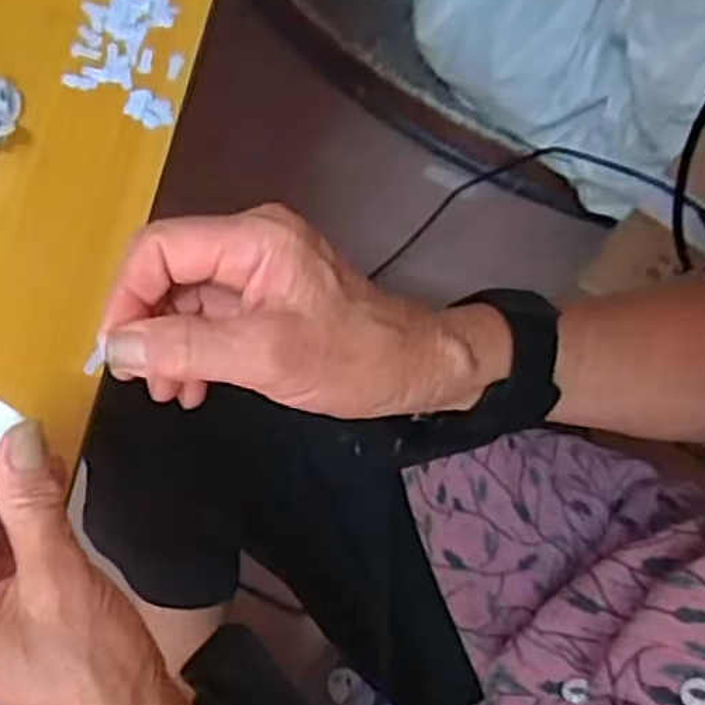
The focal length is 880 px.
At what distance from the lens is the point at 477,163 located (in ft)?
3.939

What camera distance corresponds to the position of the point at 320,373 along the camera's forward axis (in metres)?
0.316

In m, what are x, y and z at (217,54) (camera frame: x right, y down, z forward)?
(-0.177, -0.362, 1.142)

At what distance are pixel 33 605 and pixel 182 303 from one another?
0.136 m

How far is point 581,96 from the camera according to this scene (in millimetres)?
1035

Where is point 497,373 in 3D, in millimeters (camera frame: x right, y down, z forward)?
(53, 11, 364)

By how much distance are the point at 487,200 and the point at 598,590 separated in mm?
796

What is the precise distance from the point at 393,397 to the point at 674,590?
0.453 ft

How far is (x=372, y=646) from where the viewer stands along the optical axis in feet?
1.705

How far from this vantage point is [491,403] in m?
0.375

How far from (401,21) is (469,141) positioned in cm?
17.1

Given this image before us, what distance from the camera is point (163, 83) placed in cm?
49.6

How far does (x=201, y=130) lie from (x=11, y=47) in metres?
0.676

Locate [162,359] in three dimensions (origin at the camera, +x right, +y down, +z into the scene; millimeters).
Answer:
(-69, 3, 311)

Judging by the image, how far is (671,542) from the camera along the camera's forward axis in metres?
0.428

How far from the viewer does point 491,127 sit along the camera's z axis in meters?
1.119

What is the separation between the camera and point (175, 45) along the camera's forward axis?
507mm
